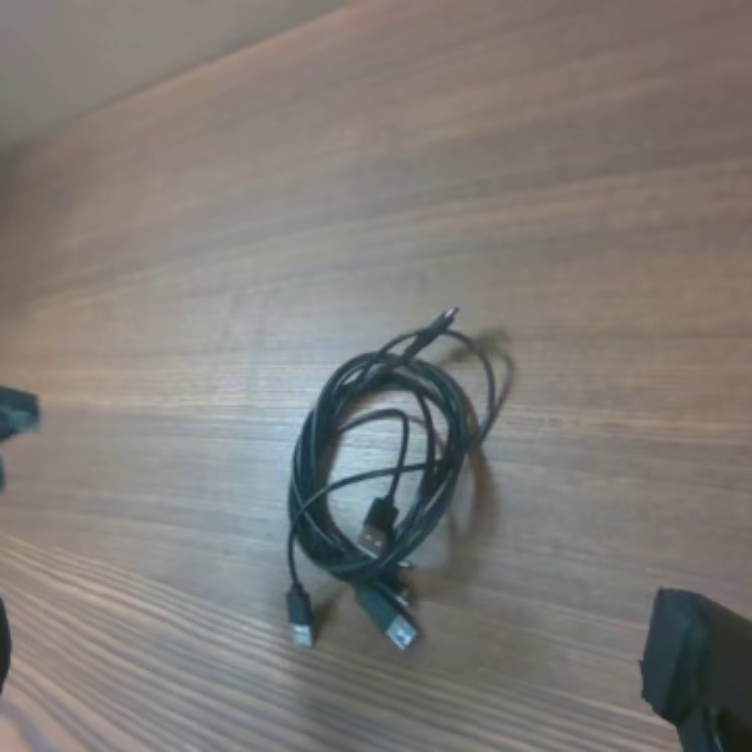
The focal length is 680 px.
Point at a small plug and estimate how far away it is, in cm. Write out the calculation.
Location: (379, 604)
Endpoints: (361, 585), (413, 642)
Size in the image = √((413 − 361)² + (642 − 585)²) = 77 px
Physical size ≈ 3.8 cm
Depth = focal length × physical size ÷ size in the image = 680 × 3.8 ÷ 77 = 33.6 cm
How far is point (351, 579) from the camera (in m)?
0.362
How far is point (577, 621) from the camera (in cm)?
30.3
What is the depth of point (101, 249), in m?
0.678
